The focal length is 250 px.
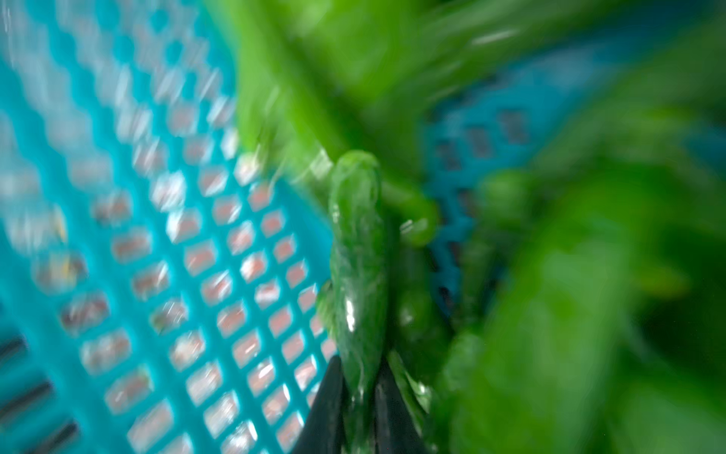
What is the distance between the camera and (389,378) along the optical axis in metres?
0.080

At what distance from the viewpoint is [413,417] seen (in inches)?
3.66

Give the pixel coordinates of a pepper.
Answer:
(358, 256)

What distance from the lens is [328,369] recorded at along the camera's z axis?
0.277ft
